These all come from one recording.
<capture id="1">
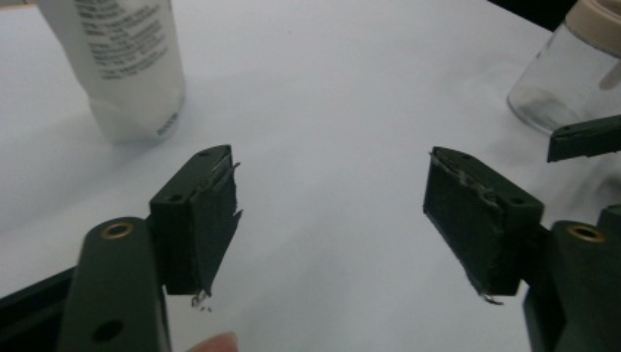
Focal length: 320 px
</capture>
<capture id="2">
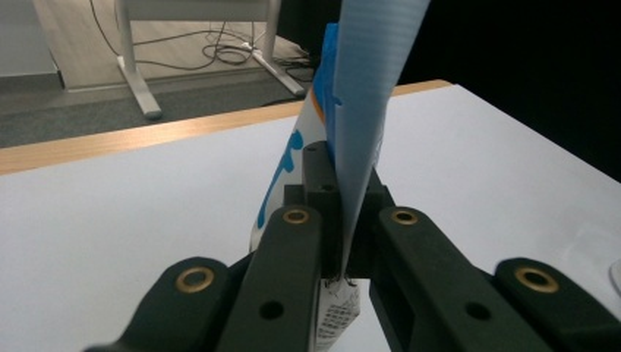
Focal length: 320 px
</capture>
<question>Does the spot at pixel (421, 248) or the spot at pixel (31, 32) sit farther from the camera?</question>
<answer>spot at pixel (31, 32)</answer>
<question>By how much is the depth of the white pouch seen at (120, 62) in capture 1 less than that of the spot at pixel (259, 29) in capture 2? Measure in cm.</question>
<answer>199.5</answer>
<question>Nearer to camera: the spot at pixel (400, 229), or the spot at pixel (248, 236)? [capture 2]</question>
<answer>spot at pixel (400, 229)</answer>
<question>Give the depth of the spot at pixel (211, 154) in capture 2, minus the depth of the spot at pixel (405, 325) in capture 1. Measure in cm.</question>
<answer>13.7</answer>
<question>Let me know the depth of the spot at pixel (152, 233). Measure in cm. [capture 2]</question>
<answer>21.8</answer>
